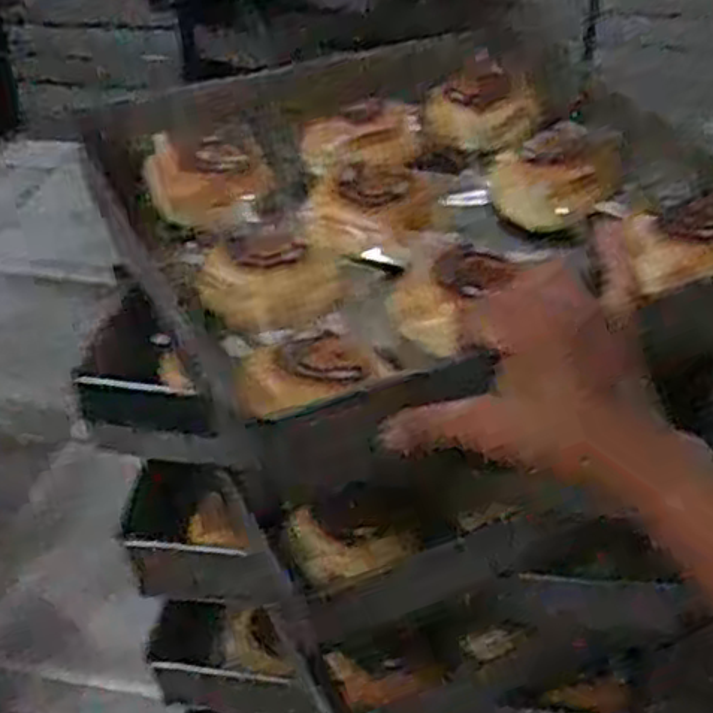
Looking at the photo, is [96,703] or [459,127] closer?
[459,127]

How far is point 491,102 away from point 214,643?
528 millimetres

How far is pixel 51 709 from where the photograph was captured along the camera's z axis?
1116 millimetres

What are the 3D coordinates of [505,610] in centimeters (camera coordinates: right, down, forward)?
(12.5, 21.3, 81.4)

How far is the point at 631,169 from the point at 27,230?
156.3cm

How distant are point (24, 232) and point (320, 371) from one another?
5.455 feet

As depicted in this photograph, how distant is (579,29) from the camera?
2471 mm

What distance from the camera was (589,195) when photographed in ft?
2.39

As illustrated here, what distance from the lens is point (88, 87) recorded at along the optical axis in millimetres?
2329

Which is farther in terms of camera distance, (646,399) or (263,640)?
(263,640)

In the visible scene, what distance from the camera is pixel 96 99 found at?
235.3 centimetres

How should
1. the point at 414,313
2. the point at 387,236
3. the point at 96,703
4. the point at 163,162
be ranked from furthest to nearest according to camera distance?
the point at 96,703, the point at 163,162, the point at 387,236, the point at 414,313

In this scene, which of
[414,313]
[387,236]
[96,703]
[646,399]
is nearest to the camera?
[646,399]

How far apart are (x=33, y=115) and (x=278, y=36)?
1.923ft

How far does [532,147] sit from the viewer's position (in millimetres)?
791

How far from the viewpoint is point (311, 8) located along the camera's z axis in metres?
2.37

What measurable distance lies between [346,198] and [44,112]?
69.69 inches

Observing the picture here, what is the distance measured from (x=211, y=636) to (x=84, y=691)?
37.1 centimetres

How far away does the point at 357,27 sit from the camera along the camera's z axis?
237.4 centimetres

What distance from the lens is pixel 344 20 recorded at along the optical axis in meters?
2.39

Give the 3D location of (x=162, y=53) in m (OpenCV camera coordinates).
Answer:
(-0.451, -0.703, 2.364)

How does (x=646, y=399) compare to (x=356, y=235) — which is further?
(x=356, y=235)

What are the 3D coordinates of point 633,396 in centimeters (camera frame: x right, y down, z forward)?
(14.7, 2.2, 52.4)
